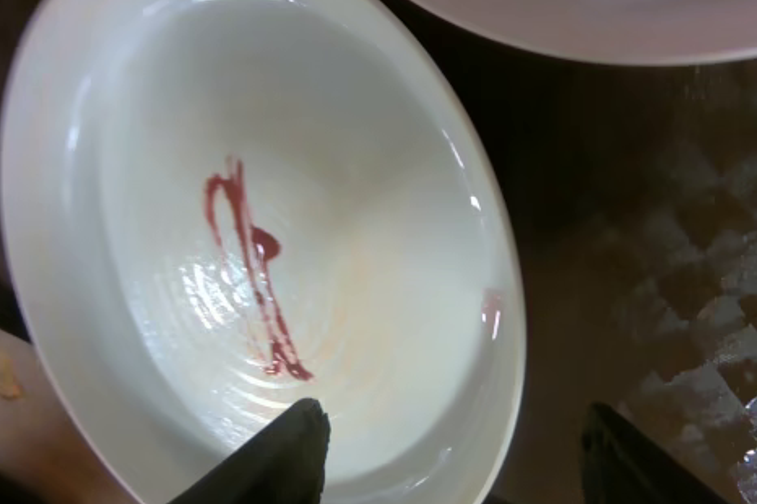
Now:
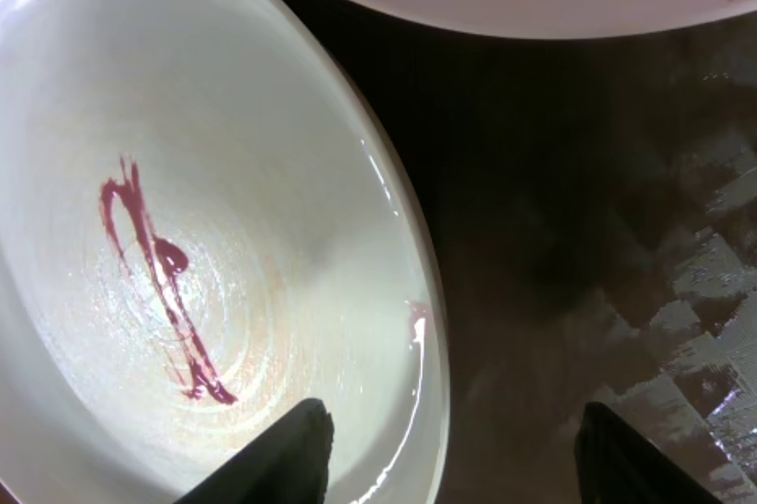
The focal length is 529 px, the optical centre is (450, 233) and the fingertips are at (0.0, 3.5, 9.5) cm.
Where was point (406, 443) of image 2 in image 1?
[477, 416]
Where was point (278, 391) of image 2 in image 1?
[352, 369]
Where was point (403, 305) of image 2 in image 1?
[478, 292]
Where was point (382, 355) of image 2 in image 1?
[454, 338]
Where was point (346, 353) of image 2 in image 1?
[419, 337]
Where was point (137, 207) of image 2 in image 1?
[238, 199]
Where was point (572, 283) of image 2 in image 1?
[627, 278]
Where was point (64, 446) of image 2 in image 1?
[143, 416]
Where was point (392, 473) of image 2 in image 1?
[455, 451]
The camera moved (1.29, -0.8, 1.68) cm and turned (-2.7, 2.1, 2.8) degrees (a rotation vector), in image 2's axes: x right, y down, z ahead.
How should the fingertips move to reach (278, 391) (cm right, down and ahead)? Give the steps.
Same point in image 1: (352, 369)
Lens distortion: small
Corrected for the turn = (352, 369) rotated by (2.7, -2.1, -2.8) degrees = (339, 349)
Parallax in x = 339 - 278 = 61 px
Pixels from centre = 339 - 450 = -111 px
Depth = (focal length * move right - pixels from centre * move ahead) / parallax = (529 * 1.29 - (-111) * 1.68) / 61 = (682.41 - (-186.48)) / 61 = 868.89 / 61 = 14.2 cm
Right of the camera = (x - centre x) * depth / focal length = (278 - 450) * 14.2 / 529 = -4.6 cm
Down from the camera = (y - centre y) * depth / focal length = (391 - 233) * 14.2 / 529 = 4.2 cm
From the fingertips = (right, down, depth) - fingertips = (-4.6, 4.2, 14.2) - (0.0, 3.5, 9.5) = (-4.6, 0.7, 4.7) cm
Is that point where the fingertips would close? no
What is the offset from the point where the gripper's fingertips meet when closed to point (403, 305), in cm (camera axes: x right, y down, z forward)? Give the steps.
Same point in image 1: (478, 292)
Lens distortion: small
Corrected for the turn = (478, 292) rotated by (2.7, -2.1, -2.8) degrees = (461, 266)
Parallax in x = 461 - 403 = 58 px
Pixels from centre = 461 - 450 = 11 px
Depth = (focal length * move right - pixels from centre * move ahead) / parallax = (529 * 1.29 - 11 * 1.68) / 58 = (682.41 - 18.48) / 58 = 663.93 / 58 = 11.4 cm
Right of the camera = (x - centre x) * depth / focal length = (403 - 450) * 11.4 / 529 = -1.0 cm
Down from the camera = (y - centre y) * depth / focal length = (305 - 233) * 11.4 / 529 = 1.6 cm
From the fingertips = (right, down, depth) - fingertips = (-1.0, 1.6, 11.4) - (0.0, 3.5, 9.5) = (-1.0, -1.9, 1.9) cm
Is that point where the fingertips would close? no
